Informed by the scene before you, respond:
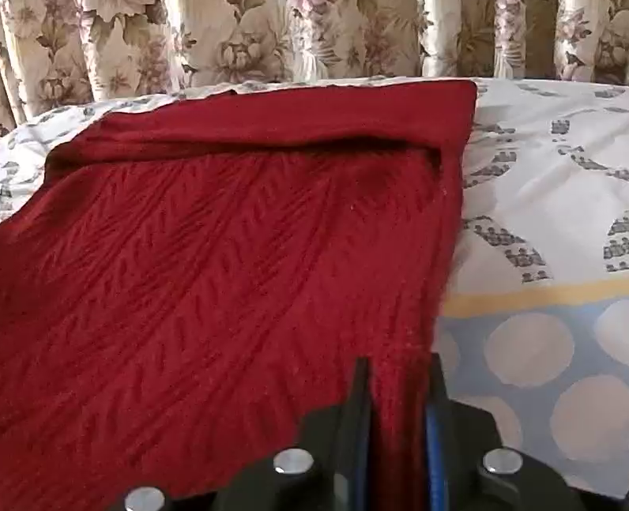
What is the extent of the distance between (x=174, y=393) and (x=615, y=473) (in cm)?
20.3

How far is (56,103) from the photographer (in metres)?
0.933

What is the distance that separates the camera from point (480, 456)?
0.079 m

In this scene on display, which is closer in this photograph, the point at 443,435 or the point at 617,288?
the point at 443,435

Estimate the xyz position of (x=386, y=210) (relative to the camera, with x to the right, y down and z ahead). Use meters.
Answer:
(0.048, -0.030, 0.322)

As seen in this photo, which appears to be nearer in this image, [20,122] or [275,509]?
[275,509]

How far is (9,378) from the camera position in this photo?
9.47 inches

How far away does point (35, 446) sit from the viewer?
20.0 centimetres

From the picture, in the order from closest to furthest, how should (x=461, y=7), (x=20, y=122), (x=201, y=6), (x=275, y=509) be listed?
(x=275, y=509) → (x=461, y=7) → (x=201, y=6) → (x=20, y=122)

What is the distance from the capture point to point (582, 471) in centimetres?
16.7

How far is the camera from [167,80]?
0.939 m

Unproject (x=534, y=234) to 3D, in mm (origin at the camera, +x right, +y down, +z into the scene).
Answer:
(147, -13, 303)

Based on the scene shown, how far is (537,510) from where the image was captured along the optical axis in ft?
0.200

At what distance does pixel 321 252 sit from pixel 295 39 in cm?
56.8

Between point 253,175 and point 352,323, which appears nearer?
point 352,323

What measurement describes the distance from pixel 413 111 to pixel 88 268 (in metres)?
0.305

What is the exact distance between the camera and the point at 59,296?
30.0 centimetres

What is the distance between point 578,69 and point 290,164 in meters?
0.515

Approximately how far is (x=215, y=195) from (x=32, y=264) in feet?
0.527

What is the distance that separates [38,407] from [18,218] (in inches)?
9.98

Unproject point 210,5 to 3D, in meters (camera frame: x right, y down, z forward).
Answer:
(-0.192, -0.420, 0.742)

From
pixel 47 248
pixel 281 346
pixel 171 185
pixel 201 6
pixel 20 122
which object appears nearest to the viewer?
pixel 281 346

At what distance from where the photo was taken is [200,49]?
775mm
